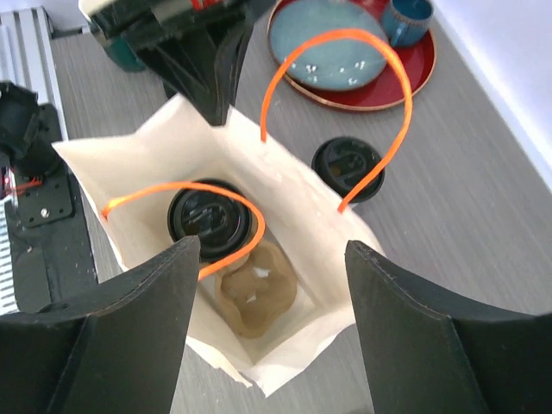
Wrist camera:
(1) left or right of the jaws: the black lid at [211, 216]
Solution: Left
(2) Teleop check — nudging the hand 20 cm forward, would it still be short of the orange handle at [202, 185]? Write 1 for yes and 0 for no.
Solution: 0
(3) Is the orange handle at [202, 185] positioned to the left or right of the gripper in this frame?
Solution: Left
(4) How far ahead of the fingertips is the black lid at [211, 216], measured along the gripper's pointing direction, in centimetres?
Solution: 13.4 cm
